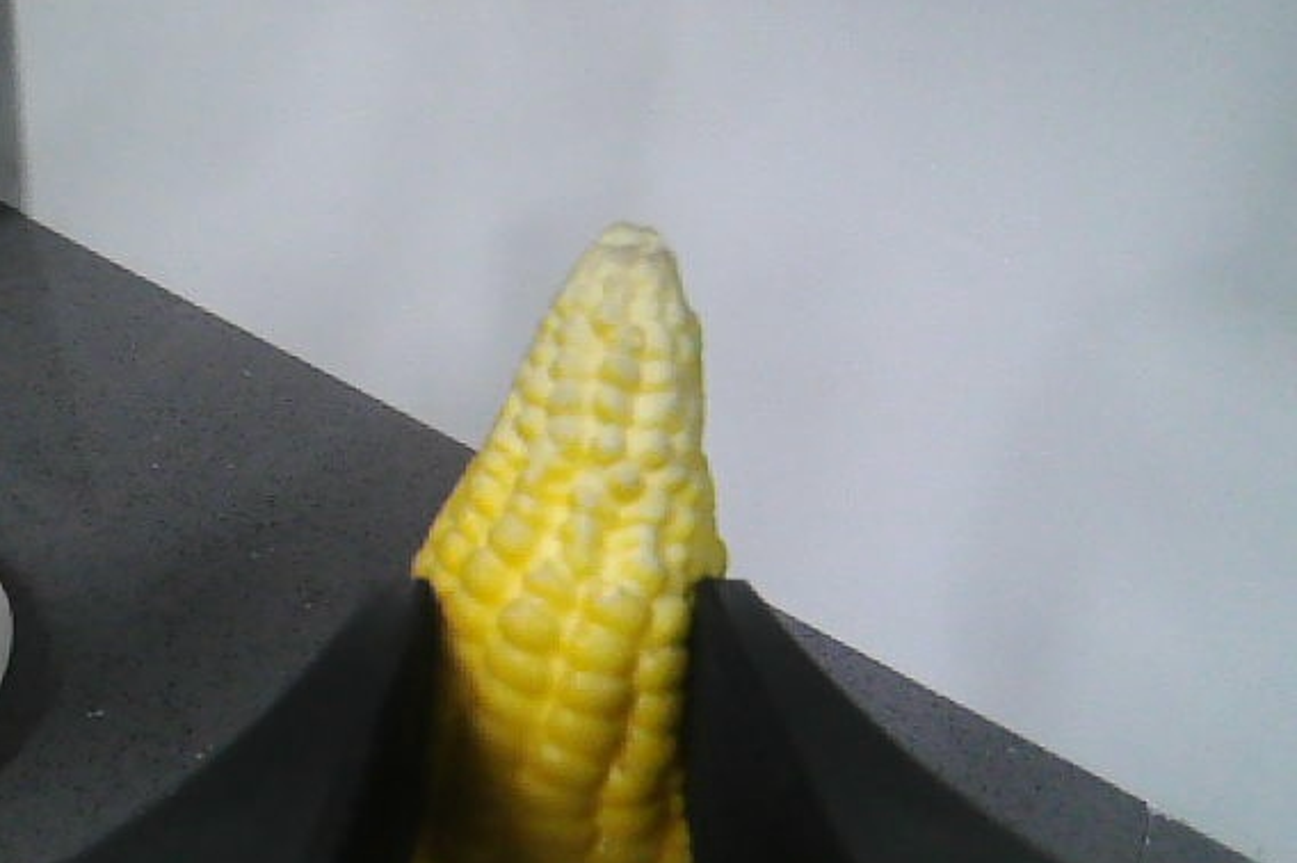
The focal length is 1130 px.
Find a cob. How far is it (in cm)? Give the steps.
Location: (562, 558)
Edges: (438, 590), (691, 605)
Size in pixels = √((691 - 438)² + (605 - 590)²) = 253 px
Actual size ≈ 2.4 cm
Distance = focal length × actual size / size in pixels = 1130 × 2.4 / 253 = 10.7 cm
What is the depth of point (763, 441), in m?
0.586
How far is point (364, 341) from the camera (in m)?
0.742
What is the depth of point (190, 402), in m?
0.734
